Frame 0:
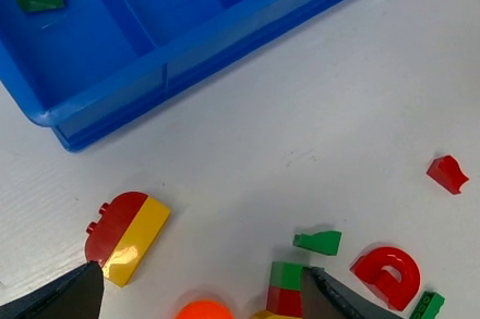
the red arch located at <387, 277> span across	5.1 cm
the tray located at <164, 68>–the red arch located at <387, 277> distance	23.0 cm
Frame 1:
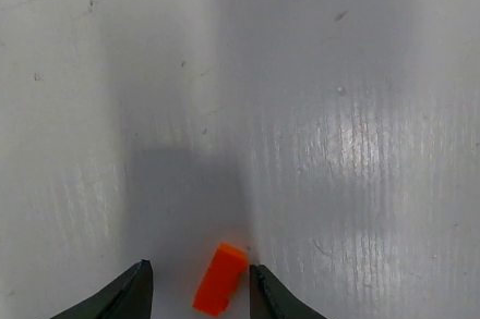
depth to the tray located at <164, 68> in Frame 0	28.4 cm
